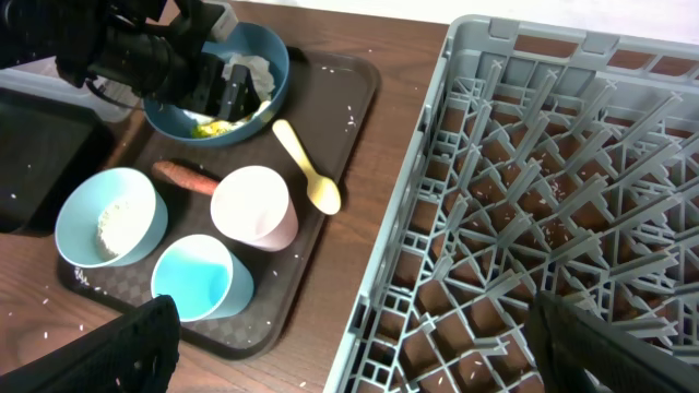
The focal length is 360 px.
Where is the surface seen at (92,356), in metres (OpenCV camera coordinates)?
(-0.049, 0.031, 0.067)

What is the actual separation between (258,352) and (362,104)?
1.060 ft

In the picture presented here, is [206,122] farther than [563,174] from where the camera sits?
Yes

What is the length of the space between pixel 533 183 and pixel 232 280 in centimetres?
32.5

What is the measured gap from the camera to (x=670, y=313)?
32.0cm

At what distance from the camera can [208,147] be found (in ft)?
1.56

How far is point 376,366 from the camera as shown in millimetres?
330

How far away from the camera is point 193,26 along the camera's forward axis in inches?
14.79

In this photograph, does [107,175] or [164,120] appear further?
[164,120]

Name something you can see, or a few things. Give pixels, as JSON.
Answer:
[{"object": "rack floor", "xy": [524, 164]}]

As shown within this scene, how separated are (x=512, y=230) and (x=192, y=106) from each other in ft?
1.18

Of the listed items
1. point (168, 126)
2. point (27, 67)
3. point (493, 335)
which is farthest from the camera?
point (27, 67)

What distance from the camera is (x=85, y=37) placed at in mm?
274

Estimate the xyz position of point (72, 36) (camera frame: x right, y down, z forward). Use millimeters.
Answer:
(-207, -120, 266)

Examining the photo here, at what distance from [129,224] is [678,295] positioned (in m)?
0.59

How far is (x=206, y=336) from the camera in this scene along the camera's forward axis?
0.38 m

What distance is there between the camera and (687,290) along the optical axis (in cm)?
32.2

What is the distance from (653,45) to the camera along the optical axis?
34.0cm
